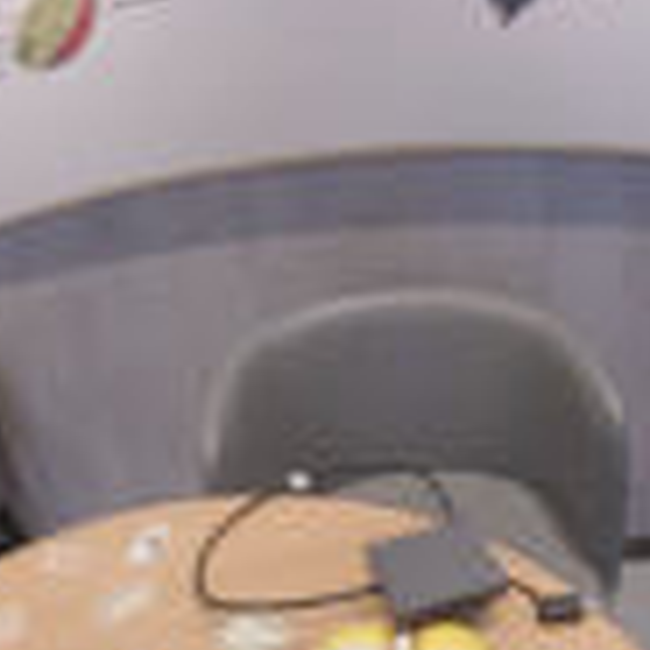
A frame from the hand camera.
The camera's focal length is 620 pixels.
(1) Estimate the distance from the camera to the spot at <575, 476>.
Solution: 88.7 centimeters
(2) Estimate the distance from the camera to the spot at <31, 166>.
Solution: 129.8 centimeters
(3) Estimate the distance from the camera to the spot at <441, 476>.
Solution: 109.9 centimeters
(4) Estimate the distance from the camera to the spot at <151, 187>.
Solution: 129.6 centimeters
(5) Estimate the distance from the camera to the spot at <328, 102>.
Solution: 118.1 centimeters
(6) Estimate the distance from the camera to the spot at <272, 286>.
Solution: 135.3 centimeters
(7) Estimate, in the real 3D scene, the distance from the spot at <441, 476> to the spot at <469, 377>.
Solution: 19.1 centimeters
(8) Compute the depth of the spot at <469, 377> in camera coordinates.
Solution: 109.5 centimeters
